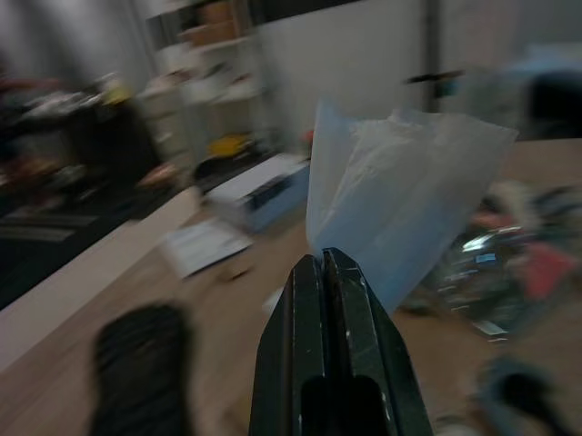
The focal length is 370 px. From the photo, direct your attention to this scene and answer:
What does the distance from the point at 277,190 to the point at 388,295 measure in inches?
18.35

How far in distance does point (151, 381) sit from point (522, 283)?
13.81 inches

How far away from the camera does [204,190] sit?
66.4 centimetres

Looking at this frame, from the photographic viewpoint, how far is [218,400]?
31.5 centimetres

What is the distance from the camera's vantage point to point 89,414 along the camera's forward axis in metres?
0.33

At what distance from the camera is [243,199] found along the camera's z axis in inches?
21.29

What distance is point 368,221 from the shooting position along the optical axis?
12.2cm

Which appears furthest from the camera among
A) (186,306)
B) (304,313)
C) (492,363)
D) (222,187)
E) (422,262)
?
(222,187)

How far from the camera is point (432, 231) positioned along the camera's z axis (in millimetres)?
120

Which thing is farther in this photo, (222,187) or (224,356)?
(222,187)

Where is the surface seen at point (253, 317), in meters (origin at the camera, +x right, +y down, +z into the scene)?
(-0.043, 0.110, 0.396)

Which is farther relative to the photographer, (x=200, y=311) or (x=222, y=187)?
(x=222, y=187)

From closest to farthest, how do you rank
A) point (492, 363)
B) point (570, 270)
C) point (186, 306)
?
point (492, 363) < point (570, 270) < point (186, 306)

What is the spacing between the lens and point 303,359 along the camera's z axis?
6.7cm

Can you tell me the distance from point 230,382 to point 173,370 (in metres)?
0.05

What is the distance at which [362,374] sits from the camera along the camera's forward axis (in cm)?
6.2

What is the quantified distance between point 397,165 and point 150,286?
1.443 feet

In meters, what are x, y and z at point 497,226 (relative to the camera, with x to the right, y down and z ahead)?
(0.226, 0.012, 0.400)

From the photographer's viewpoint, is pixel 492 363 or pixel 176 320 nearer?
pixel 492 363

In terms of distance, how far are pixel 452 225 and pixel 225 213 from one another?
49.6 centimetres

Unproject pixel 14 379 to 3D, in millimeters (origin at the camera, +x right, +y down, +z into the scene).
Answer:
(-293, 173, 385)

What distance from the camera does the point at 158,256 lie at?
0.55 metres

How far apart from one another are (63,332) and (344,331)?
47.5 centimetres
